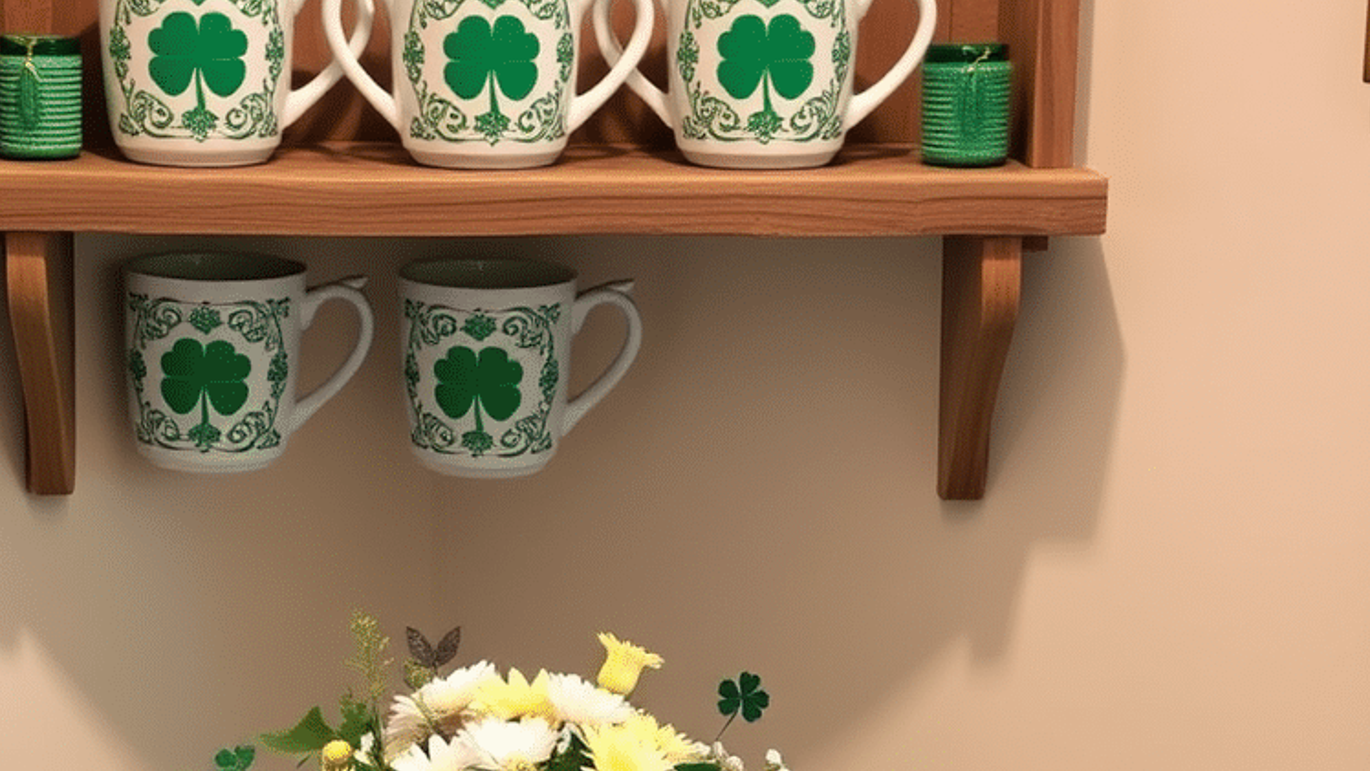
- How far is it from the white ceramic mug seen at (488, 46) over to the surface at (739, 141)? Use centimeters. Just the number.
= 12
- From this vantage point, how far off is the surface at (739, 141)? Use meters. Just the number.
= 1.46
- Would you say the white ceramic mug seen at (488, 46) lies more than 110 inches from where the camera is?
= Nope.
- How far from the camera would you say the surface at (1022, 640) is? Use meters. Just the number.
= 1.61
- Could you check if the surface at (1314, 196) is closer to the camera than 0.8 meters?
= Nope.
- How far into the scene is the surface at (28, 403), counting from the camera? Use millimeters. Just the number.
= 1511
